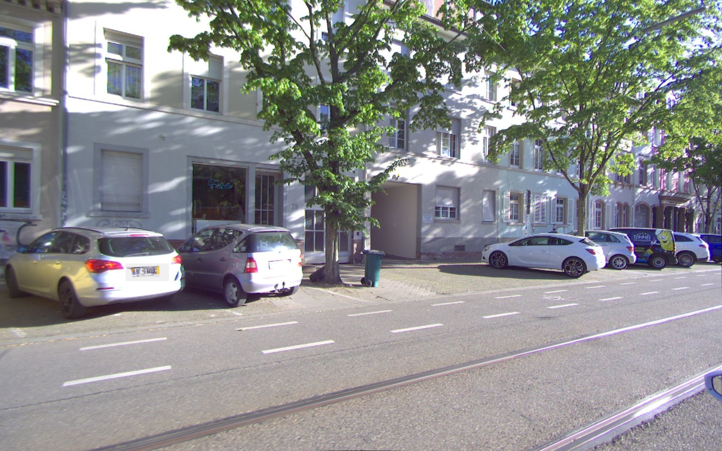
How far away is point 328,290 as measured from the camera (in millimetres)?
8828

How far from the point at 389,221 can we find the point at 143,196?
11.4m

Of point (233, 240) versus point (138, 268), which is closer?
point (138, 268)

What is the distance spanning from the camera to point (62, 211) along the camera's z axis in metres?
10.5

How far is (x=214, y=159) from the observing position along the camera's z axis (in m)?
12.7

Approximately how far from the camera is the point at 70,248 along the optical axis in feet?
20.7

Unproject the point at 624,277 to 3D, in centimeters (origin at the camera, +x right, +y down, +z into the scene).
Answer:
(898, 162, 1274)

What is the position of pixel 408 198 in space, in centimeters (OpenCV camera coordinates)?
(218, -141, 1804)

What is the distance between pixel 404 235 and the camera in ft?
60.0

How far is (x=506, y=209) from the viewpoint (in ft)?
66.8

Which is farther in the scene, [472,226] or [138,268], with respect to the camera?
[472,226]

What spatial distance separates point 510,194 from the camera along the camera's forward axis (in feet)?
72.4

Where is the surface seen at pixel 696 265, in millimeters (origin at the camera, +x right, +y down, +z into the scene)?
(15638, 1690, 17388)

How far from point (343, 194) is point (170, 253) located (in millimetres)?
4527

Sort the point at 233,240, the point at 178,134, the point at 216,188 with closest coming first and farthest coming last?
the point at 233,240 → the point at 178,134 → the point at 216,188

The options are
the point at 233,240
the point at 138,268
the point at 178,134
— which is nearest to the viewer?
the point at 138,268

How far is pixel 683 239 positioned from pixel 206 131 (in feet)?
74.2

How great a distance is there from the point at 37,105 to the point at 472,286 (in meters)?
12.9

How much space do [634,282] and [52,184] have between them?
17024 mm

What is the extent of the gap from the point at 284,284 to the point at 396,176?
9293 mm

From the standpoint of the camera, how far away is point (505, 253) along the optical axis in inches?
577

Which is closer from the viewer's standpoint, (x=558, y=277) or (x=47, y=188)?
(x=47, y=188)

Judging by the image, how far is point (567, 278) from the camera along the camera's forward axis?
11959 millimetres
